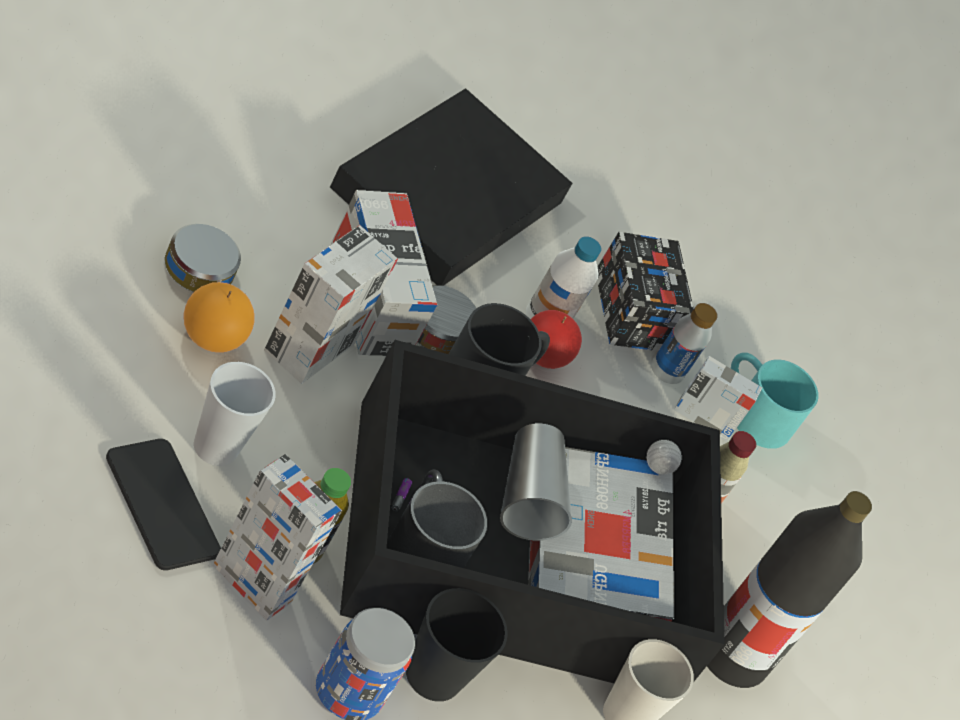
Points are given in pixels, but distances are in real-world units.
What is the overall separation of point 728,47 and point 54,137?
3.443 ft

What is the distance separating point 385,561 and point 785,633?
0.462m

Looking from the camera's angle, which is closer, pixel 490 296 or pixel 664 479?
pixel 664 479

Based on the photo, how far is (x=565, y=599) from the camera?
2.594 metres

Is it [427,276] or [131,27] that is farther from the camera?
[131,27]

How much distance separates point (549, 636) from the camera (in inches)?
103.89

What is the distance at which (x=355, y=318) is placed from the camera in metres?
2.793

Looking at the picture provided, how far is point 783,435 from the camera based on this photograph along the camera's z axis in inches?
117.91

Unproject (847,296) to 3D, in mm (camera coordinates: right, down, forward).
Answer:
(489, -84, 3238)

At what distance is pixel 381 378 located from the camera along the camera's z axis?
2750mm

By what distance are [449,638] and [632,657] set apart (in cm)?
19.9

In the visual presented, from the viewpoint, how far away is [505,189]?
120.80 inches

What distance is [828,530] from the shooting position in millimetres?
2580

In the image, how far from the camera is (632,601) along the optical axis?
8.793 ft

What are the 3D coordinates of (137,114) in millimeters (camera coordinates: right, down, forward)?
(-419, -301, 2980)

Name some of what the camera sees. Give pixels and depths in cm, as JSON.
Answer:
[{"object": "bottle", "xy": [567, 280], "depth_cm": 292.6}]

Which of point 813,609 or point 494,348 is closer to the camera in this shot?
point 813,609

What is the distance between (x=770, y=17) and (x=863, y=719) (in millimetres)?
1187
